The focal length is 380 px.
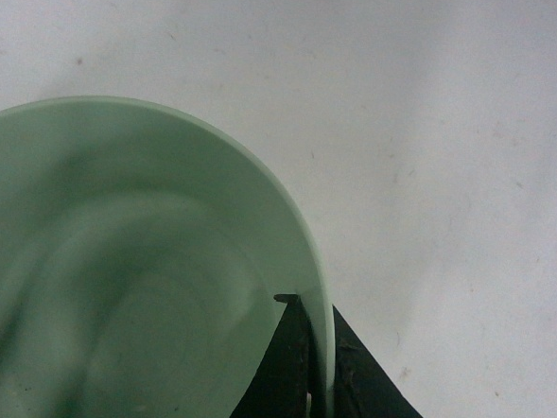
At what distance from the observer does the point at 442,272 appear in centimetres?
12.8

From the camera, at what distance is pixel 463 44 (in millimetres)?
145

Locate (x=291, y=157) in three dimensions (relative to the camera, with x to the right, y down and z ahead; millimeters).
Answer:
(4, -17, 128)

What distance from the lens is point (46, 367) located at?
0.375 ft

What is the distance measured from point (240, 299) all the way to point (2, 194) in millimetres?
71

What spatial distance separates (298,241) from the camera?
9.5cm

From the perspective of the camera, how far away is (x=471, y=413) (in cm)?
12.3

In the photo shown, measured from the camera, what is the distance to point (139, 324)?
0.118 m

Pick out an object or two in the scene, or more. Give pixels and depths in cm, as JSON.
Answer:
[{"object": "bowl", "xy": [128, 290], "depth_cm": 11.9}]

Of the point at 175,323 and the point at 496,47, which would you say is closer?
the point at 175,323

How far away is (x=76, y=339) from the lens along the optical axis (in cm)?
11.7

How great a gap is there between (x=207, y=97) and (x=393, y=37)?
0.072 meters

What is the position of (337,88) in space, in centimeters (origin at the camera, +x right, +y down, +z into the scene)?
(2.0, -4.2, 13.5)

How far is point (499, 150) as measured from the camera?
137 mm

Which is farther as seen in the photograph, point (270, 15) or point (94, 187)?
point (270, 15)

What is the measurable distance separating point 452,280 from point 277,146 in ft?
0.245

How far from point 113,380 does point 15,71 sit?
0.105 meters
